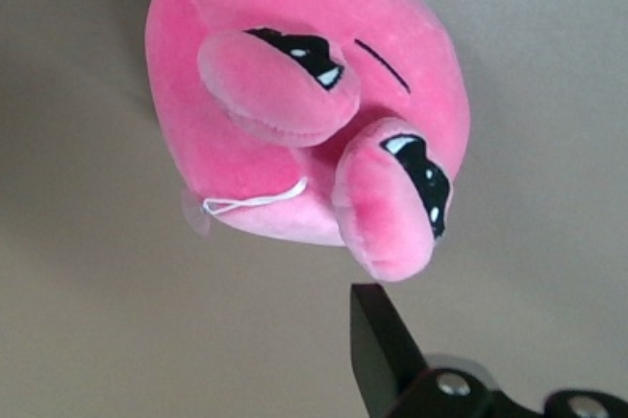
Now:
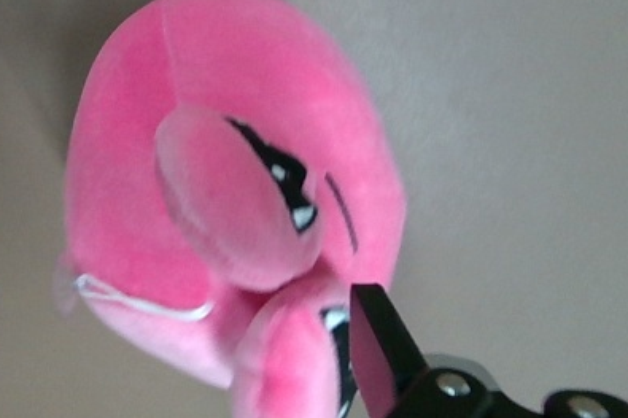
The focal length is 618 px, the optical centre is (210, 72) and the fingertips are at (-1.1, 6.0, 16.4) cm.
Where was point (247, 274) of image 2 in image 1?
[297, 135]
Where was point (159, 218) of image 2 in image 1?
[237, 130]
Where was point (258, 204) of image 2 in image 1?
[283, 80]
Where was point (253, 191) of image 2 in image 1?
[275, 72]
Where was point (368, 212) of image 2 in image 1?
[406, 54]
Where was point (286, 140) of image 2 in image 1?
[309, 26]
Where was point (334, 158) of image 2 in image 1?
[356, 23]
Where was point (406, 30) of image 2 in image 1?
out of view
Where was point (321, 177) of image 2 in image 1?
[351, 42]
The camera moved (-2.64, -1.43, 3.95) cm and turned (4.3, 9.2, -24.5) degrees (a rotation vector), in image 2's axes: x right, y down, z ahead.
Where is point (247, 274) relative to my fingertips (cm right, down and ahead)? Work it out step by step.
In image 1: (297, 135)
Lens distortion: small
Without the rotation = (297, 135) rotated by (-4.3, -9.2, 24.5) degrees = (157, 190)
Disparity in x = 157 - 247 = -90 px
Pixels from centre = 157 - 210 = -53 px
Depth = (focal length × move right - pixels from centre × move ahead) / disparity = (618 × (-2.64) - (-53) × 3.95) / (-90) = (-1631.52 - (-209.35)) / (-90) = -1422.17 / (-90) = 15.8 cm
Right of the camera = (x - centre x) × depth / focal length = (247 - 210) × 15.8 / 618 = 0.9 cm
Down from the camera = (y - centre y) × depth / focal length = (274 - 72) × 15.8 / 618 = 5.2 cm
Offset = (right, down, depth) - fingertips = (0.9, 5.2, 15.8) - (-1.1, 6.0, 16.4) = (2.0, -0.8, -0.6) cm
Between the fingers? maybe
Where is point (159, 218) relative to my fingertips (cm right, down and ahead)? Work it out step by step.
In image 1: (237, 130)
Lens distortion: small
Without the rotation = (237, 130) rotated by (-4.3, -9.2, 24.5) degrees = (103, 162)
Disparity in x = 103 - 159 = -56 px
Pixels from centre = 103 - 210 = -107 px
Depth = (focal length × move right - pixels from centre × move ahead) / disparity = (618 × (-2.64) - (-107) × 3.95) / (-56) = (-1631.52 - (-422.65)) / (-56) = -1208.87 / (-56) = 21.6 cm
Right of the camera = (x - centre x) × depth / focal length = (159 - 210) × 21.6 / 618 = -1.8 cm
Down from the camera = (y - centre y) × depth / focal length = (218 - 72) × 21.6 / 618 = 5.1 cm
Offset = (right, down, depth) - fingertips = (-1.8, 5.1, 21.6) - (-1.1, 6.0, 16.4) = (-0.7, -0.9, 5.2) cm
Between the fingers? no
